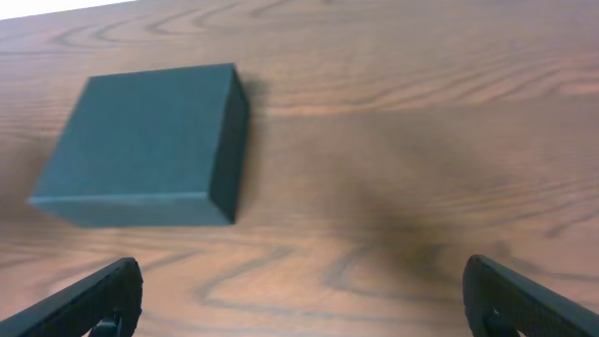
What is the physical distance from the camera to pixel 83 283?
77 millimetres

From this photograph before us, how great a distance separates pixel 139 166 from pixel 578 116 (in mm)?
509

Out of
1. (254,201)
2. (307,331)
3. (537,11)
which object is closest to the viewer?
(307,331)

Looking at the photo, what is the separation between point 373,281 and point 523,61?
0.368 meters

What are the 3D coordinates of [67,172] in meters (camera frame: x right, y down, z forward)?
(-0.250, 0.004, 0.352)

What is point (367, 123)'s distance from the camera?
43.3 centimetres

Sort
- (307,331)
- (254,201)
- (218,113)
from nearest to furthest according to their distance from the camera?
1. (307,331)
2. (218,113)
3. (254,201)

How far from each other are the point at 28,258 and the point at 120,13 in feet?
1.603

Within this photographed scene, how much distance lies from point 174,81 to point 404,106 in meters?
0.296

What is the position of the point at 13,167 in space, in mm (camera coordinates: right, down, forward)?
(-421, -2, 478)

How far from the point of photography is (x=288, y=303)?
1.102 feet

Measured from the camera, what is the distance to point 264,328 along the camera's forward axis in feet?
1.075

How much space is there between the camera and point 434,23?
20.10 inches

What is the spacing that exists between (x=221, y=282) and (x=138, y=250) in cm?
11.3

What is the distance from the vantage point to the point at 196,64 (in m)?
0.539

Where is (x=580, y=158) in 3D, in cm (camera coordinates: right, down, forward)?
(31.5, -1.2, 37.0)

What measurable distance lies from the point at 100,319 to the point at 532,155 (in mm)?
440

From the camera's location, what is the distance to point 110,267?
0.281ft

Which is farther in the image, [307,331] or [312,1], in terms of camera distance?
[312,1]

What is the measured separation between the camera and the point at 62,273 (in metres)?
0.385

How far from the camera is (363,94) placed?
0.458 metres

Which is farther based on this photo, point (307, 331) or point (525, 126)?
point (525, 126)

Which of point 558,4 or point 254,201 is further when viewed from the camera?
point 558,4
